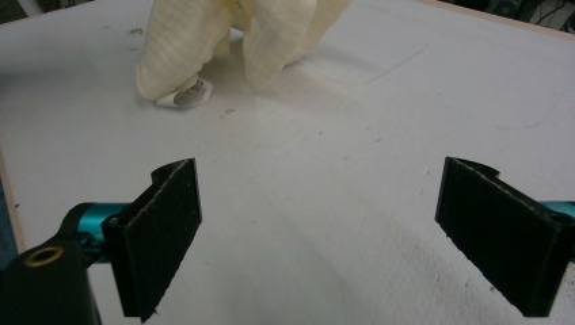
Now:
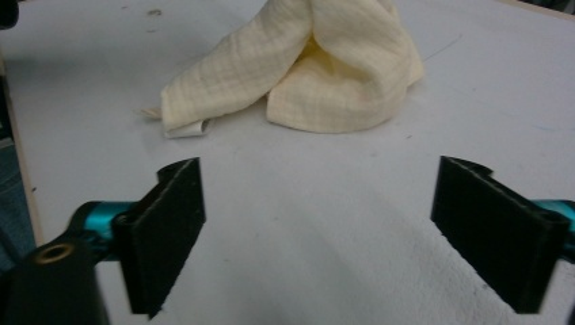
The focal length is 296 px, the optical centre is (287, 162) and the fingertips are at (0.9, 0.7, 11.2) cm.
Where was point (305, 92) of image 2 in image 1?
[273, 100]
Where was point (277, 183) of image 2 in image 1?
[254, 187]
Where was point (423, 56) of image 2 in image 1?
[392, 65]
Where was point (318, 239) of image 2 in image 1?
[297, 240]
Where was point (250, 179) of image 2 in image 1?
[228, 184]
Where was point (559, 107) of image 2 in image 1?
[515, 108]
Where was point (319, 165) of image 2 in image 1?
[293, 170]
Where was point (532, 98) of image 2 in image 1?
[491, 100]
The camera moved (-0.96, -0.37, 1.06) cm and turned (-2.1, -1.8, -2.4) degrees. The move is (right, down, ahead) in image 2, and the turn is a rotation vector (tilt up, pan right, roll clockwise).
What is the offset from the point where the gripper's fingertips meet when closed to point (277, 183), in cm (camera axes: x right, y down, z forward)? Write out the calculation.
Match in image 1: (254, 187)
Lens distortion: small
With the camera's turn undone = (254, 187) rotated by (2.1, 1.8, 2.4) degrees = (263, 175)
Disparity in x = 263 - 277 = -14 px
Pixels from centre = 263 - 287 = -24 px
Depth = (focal length * move right - pixels from centre * move ahead) / disparity = (296 * (-0.96) - (-24) * 1.06) / (-14) = (-284.16 - (-25.44)) / (-14) = -258.72 / (-14) = 18.5 cm
Right of the camera = (x - centre x) * depth / focal length = (277 - 287) * 18.5 / 296 = -0.6 cm
Down from the camera = (y - centre y) * depth / focal length = (183 - 162) * 18.5 / 296 = 1.3 cm
Offset = (right, down, depth) - fingertips = (-0.6, 1.3, 18.5) - (0.9, 0.7, 11.2) = (-1.5, 0.6, 7.3) cm
Is that point where the fingertips would close? no
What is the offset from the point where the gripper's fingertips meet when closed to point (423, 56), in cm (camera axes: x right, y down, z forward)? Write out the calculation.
Match in image 1: (392, 65)
Lens distortion: small
With the camera's turn undone = (392, 65) rotated by (2.1, 1.8, 2.4) degrees = (408, 56)
Disparity in x = 408 - 423 = -15 px
Pixels from centre = 408 - 287 = 121 px
Depth = (focal length * move right - pixels from centre * move ahead) / disparity = (296 * (-0.96) - 121 * 1.06) / (-15) = (-284.16 - 128.26) / (-15) = -412.42 / (-15) = 27.5 cm
Right of the camera ≈ 12.8 cm
Down from the camera ≈ -10.0 cm
Offset = (right, down, depth) - fingertips = (12.8, -10.0, 27.5) - (0.9, 0.7, 11.2) = (11.9, -10.7, 16.3) cm
Is that point where the fingertips would close? no
